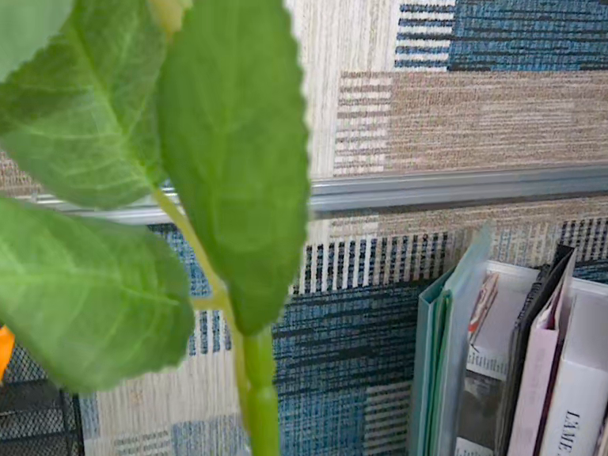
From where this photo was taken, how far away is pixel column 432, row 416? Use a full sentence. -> Pixel column 432, row 416 is at a depth of 53.6 cm.
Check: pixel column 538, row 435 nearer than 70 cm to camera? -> yes
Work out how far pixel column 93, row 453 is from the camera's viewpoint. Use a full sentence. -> In camera coordinates, pixel column 93, row 453 has a depth of 60.9 cm.
